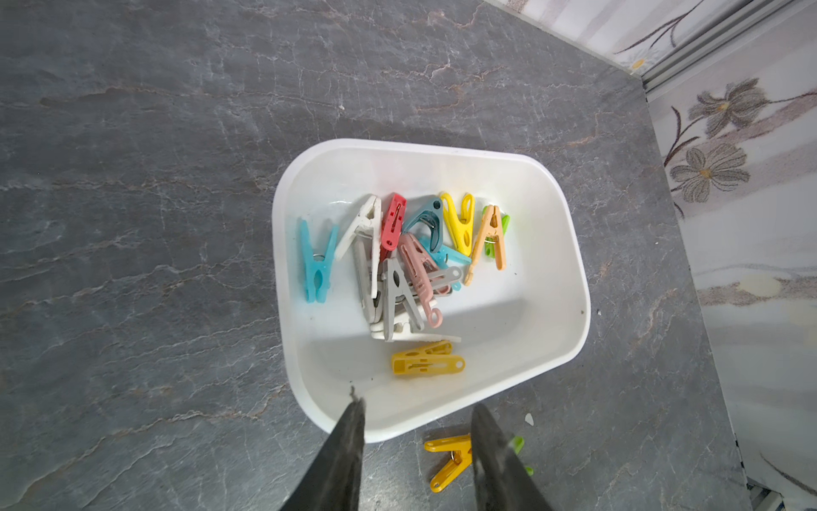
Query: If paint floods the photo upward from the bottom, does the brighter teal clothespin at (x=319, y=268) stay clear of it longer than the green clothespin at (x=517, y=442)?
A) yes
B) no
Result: A)
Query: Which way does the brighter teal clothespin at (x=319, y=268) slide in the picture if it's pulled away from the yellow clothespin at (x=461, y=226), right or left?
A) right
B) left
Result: B)
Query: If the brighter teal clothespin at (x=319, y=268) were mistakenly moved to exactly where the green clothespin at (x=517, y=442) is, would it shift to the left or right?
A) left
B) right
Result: B)
